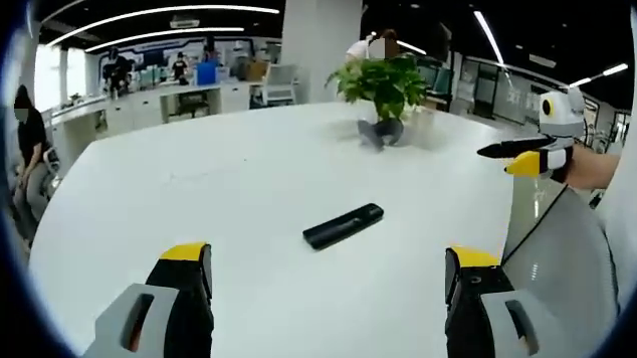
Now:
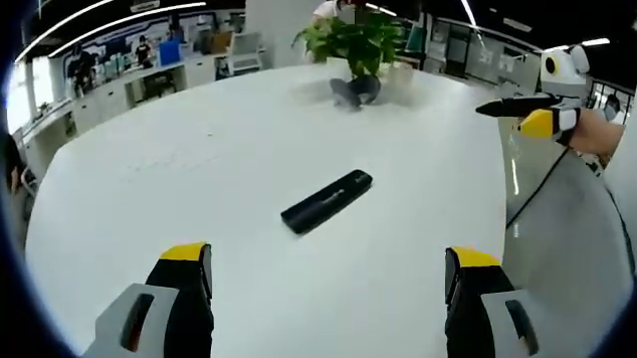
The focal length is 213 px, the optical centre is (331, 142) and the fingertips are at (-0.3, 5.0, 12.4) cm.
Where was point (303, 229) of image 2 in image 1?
[320, 246]
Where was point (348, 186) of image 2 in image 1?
[362, 216]
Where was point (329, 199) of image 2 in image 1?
[344, 225]
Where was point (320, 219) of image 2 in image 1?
[335, 240]
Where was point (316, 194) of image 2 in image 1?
[334, 220]
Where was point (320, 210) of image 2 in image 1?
[336, 233]
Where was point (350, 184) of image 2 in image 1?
[364, 214]
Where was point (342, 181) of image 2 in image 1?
[357, 211]
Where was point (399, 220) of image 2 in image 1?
[403, 247]
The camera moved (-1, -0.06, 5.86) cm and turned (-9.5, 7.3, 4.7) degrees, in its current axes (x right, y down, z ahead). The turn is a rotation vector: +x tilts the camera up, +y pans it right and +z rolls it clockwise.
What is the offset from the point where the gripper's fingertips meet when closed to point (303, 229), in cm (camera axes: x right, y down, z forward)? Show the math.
In image 1: (320, 246)
Lens distortion: too large to triangulate
Depth by eye ≈ 24.3 cm
Right of the camera ≈ -3.4 cm
Down from the camera ≈ 10.6 cm
From the fingertips = (right, down, depth) − fingertips = (-3.4, 10.6, 24.3) − (-0.3, 5.0, 12.4) = (-3.1, 5.6, 11.9) cm
Between the fingers? no
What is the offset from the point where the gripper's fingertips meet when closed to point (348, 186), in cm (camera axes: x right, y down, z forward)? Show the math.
In image 1: (362, 216)
Lens distortion: too large to triangulate
Depth by eye ≈ 30.7 cm
Right of the camera = (x − centre x) × depth ÷ focal length = (348 − 331) × 30.7 ÷ 213 = 2.5 cm
Down from the camera = (y − centre y) × depth ÷ focal length = (186 − 142) × 30.7 ÷ 213 = 6.3 cm
From the fingertips = (right, down, depth) − fingertips = (2.5, 6.3, 30.7) − (-0.3, 5.0, 12.4) = (2.8, 1.3, 18.3) cm
Between the fingers? no
